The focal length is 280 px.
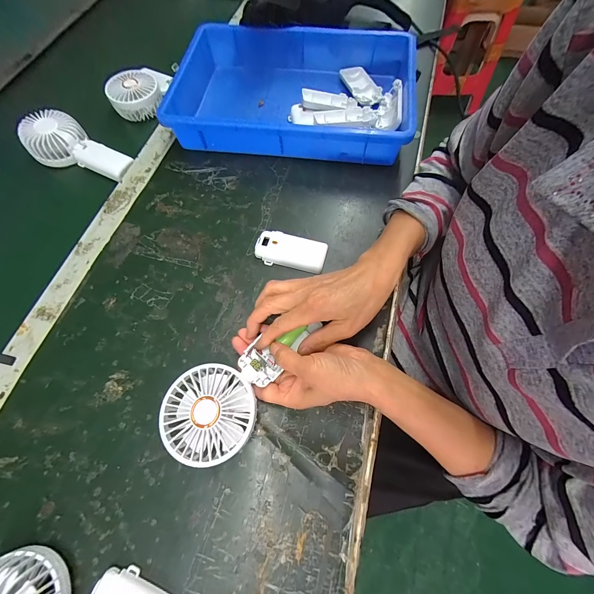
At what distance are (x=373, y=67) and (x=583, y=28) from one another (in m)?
0.448

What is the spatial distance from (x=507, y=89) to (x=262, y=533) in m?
0.423

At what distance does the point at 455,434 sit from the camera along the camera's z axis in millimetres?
255

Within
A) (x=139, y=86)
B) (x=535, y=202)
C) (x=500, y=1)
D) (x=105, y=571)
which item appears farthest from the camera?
(x=500, y=1)

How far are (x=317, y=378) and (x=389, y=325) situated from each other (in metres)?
0.131

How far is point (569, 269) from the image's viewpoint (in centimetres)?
17.7

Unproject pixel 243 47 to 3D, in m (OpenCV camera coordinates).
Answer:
(-0.099, -0.460, 0.508)

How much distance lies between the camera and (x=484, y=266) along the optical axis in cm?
22.9

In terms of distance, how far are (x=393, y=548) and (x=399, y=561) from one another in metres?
0.031

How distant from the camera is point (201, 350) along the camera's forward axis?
1.066 feet

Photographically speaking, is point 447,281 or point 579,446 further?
point 447,281

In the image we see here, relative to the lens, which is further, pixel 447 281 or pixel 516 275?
pixel 447 281

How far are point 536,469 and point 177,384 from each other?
0.341 meters

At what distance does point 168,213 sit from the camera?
16.08 inches

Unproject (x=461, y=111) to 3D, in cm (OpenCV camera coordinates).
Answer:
(91.7, -103.0, 153.8)

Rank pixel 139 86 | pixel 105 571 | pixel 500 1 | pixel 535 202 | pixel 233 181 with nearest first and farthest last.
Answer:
1. pixel 535 202
2. pixel 105 571
3. pixel 233 181
4. pixel 139 86
5. pixel 500 1

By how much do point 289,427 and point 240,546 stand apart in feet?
0.355

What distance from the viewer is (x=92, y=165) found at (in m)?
0.451

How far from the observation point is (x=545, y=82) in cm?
17.3

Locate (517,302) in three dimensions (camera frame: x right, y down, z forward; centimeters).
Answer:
(16.5, 0.4, 20.6)

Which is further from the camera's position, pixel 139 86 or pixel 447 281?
pixel 139 86

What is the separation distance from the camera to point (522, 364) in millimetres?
216

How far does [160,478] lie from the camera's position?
0.276m
